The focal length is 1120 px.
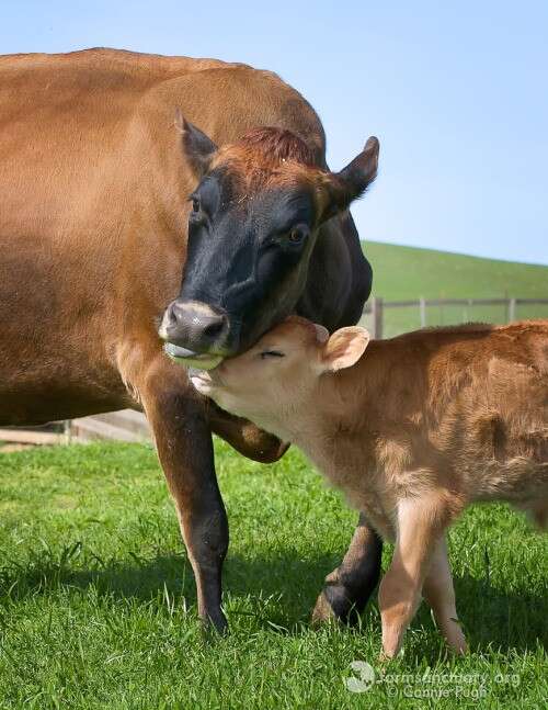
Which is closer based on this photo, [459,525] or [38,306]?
[38,306]

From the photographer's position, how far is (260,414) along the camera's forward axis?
485cm

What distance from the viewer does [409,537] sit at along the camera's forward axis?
14.8 feet

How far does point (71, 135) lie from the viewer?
20.7ft

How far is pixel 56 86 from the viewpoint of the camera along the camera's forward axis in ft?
21.6

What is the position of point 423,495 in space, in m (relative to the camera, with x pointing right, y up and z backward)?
(0.61, -0.57, -4.57)

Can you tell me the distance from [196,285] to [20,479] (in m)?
8.52

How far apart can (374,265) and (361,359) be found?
57472 millimetres

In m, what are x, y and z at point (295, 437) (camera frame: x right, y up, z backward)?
(0.09, -0.36, -4.91)

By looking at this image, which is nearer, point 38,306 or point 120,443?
point 38,306

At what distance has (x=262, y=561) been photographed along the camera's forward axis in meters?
6.93

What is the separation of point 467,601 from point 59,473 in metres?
7.70

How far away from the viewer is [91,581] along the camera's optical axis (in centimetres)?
658

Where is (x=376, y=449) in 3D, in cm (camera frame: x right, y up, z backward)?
(43, -40, -472)

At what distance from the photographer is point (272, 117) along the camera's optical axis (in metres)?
5.85

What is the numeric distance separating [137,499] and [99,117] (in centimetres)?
407

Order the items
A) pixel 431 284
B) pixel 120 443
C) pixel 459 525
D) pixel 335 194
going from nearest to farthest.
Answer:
pixel 335 194, pixel 459 525, pixel 120 443, pixel 431 284

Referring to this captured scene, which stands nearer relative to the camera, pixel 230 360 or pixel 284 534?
pixel 230 360

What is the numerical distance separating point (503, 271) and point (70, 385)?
53.7m

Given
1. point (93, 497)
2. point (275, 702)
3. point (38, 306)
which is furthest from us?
point (93, 497)

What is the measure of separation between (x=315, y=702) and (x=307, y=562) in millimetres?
2501

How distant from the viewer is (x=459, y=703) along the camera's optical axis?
167 inches

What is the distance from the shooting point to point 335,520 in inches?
305
